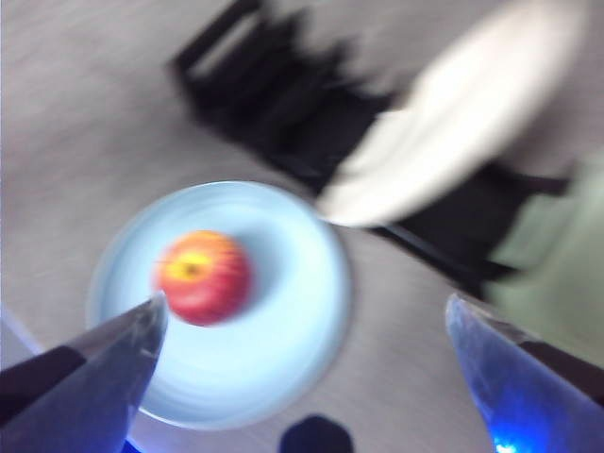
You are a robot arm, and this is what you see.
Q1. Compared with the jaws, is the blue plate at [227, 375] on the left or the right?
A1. left

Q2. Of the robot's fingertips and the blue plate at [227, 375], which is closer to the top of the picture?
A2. the robot's fingertips

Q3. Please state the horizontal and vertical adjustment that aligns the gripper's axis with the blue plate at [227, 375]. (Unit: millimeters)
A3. left 63, then down 158

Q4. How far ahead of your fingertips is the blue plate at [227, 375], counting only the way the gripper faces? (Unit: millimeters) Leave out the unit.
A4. 154

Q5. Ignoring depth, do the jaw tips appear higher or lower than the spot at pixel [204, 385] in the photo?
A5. higher

